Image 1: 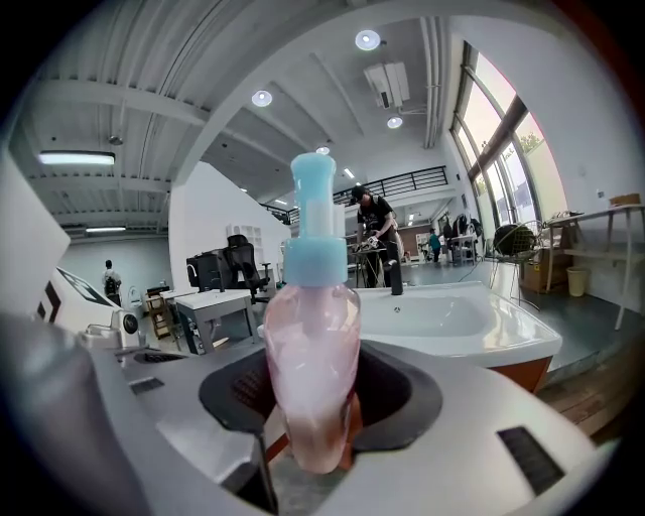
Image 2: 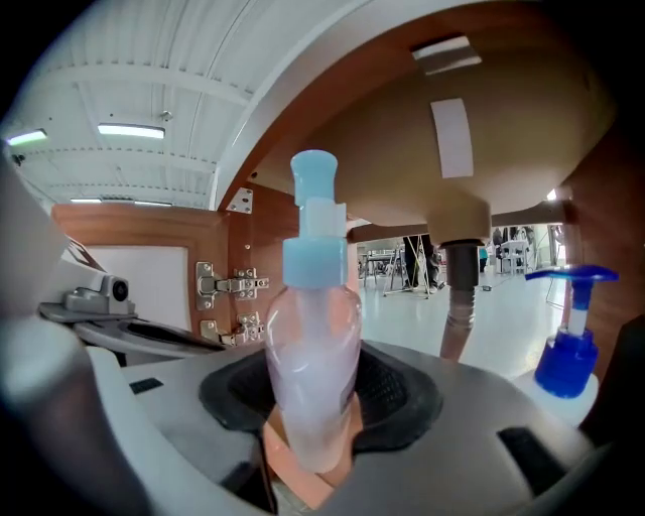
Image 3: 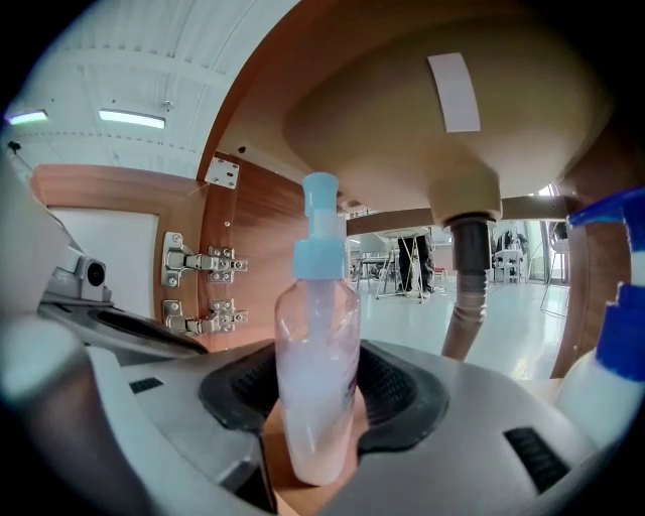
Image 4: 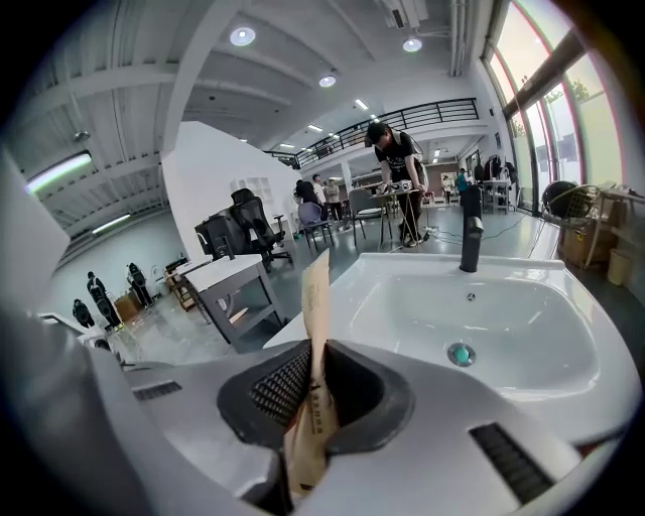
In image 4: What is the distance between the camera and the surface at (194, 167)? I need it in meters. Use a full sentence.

The estimated depth of the surface at (194, 167) from the camera is 2.23 m.

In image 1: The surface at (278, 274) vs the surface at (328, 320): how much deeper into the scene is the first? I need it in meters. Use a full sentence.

The depth gap between the surface at (328, 320) and the farther surface at (278, 274) is 4.79 m.

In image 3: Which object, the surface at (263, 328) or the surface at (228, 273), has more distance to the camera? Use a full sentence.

Of the surface at (263, 328) and the surface at (228, 273), the more distant from the viewpoint is the surface at (263, 328).

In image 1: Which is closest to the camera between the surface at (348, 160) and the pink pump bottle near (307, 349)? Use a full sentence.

Checking the surface at (348, 160) against the pink pump bottle near (307, 349), the one with less depth is the pink pump bottle near (307, 349).

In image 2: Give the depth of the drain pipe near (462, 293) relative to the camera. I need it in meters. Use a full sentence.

Relative to the camera, the drain pipe near (462, 293) sits at a depth of 0.13 m.

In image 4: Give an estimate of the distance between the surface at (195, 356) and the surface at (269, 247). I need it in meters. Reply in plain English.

Straight-line distance, the surface at (195, 356) to the surface at (269, 247): 1.59 m.

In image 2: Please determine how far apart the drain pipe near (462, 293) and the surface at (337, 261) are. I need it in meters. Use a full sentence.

In the real scene, the drain pipe near (462, 293) and the surface at (337, 261) are separated by 0.16 m, point to point.

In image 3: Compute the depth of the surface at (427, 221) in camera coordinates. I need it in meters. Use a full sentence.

Measured from the camera, the surface at (427, 221) is 0.26 m away.

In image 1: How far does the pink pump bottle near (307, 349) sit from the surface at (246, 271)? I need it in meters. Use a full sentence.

distance from the surface at (246, 271) to the pink pump bottle near (307, 349) is roughly 2.30 m

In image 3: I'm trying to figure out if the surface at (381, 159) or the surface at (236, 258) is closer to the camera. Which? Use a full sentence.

Of the surface at (236, 258) and the surface at (381, 159), the one nearer the lens is the surface at (381, 159).

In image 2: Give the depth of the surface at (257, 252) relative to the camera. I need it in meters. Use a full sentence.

Along the camera's viewing axis, the surface at (257, 252) is 0.24 m out.

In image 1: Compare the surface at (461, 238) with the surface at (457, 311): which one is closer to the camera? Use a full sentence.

Of the surface at (457, 311) and the surface at (461, 238), the one nearer the lens is the surface at (457, 311).

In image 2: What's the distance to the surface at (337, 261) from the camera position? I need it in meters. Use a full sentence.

The distance between the lens and the surface at (337, 261) is 0.06 m.

